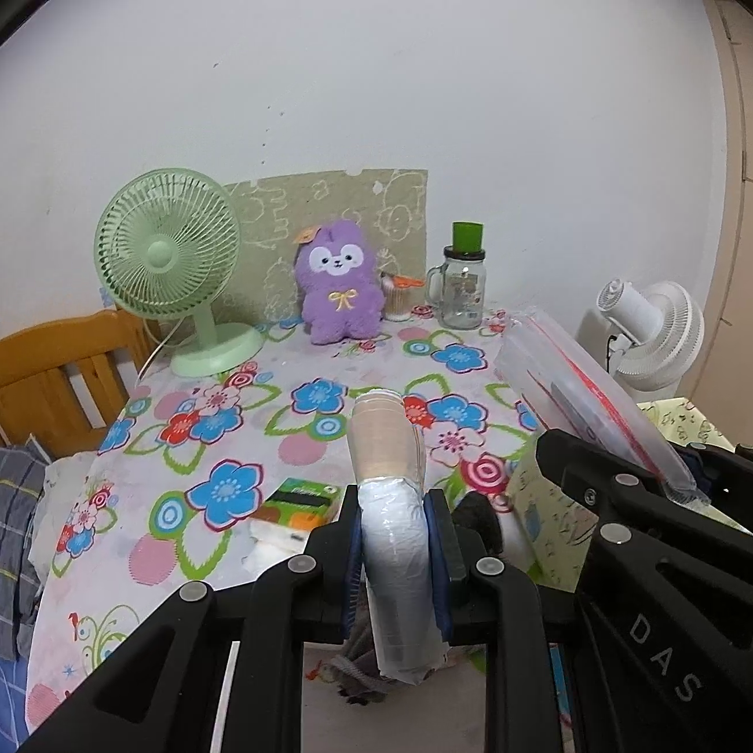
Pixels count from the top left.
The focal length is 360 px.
Measured against the green lid, the purple plush toy falls to the left in the image.
Left/right direction to push the green desk fan to the green lid: right.
Vertical direction in the photo, the soft roll to the green desk fan: up.
The green desk fan sits, compared with the soft roll, to the left in the photo.
Sliding the purple plush toy over to the soft roll would move it in the image in this vertical direction: down.
Pushing the green lid to the green desk fan moves it, in depth from the camera, closer
The answer for where the green lid is vertically in the image relative to the soft roll is up.
the soft roll is the destination; in depth from the camera, the green desk fan goes closer
